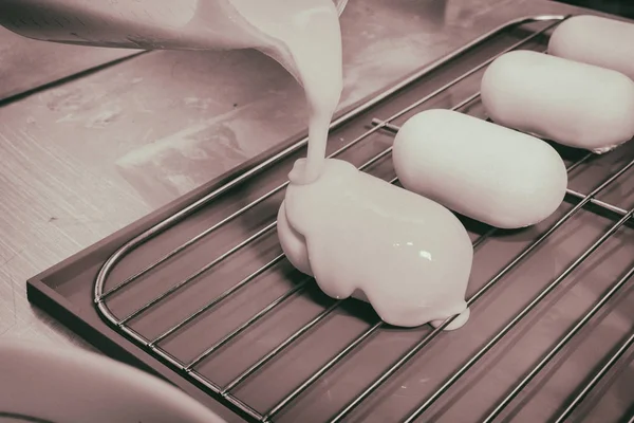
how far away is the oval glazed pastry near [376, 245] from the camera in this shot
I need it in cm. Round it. approx. 57 cm
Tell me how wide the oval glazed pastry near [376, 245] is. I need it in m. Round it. approx. 0.06 m
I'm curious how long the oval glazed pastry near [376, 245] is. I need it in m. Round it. approx. 0.11 m
